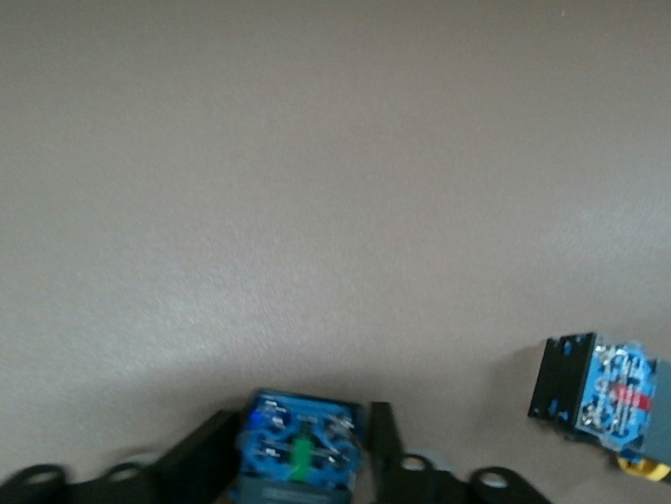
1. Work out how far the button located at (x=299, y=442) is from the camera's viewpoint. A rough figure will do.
approx. 14 cm
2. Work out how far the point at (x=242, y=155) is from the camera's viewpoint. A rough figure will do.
approx. 18 cm
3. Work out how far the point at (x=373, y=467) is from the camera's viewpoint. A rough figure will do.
approx. 14 cm
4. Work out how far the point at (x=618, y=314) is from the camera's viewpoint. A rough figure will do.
approx. 18 cm
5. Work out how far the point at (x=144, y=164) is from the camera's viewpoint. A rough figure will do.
approx. 17 cm
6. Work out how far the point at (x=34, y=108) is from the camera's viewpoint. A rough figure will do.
approx. 17 cm
